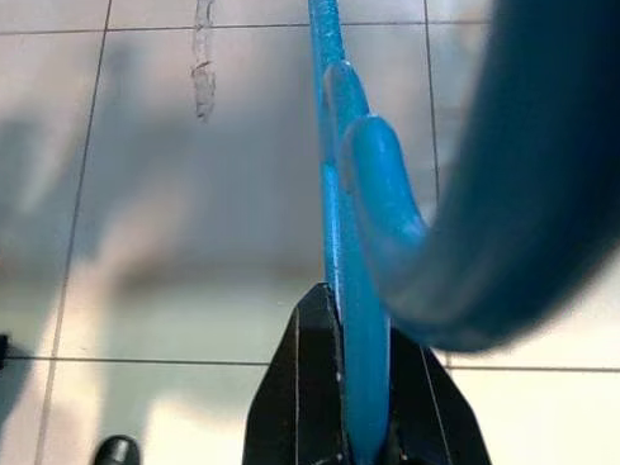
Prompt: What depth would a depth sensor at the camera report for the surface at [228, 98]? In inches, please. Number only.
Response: 33.3

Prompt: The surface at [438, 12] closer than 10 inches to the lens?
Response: no

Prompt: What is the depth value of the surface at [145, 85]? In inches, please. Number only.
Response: 33.5

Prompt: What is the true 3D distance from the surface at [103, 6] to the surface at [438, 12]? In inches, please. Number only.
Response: 23.3

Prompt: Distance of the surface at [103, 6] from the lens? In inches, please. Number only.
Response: 34.9

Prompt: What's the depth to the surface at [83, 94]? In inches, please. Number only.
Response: 33.2

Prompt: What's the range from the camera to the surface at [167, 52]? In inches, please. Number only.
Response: 34.0

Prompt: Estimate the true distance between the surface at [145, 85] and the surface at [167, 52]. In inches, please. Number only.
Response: 2.8

